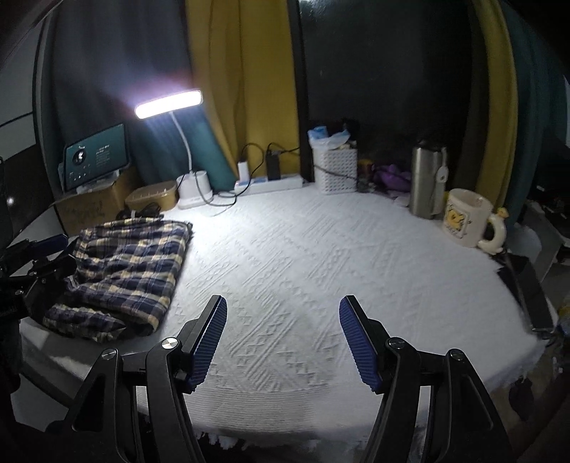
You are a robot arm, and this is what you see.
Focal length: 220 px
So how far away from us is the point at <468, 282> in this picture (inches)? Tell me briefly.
The camera is separated from the point at <468, 282> by 9.5 inches.

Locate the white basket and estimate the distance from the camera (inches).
<335, 169>, 19.7 inches

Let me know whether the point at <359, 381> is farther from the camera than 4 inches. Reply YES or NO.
YES.

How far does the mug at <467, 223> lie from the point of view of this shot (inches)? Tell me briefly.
From where the picture was taken, the mug at <467, 223> is about 11.1 inches away.

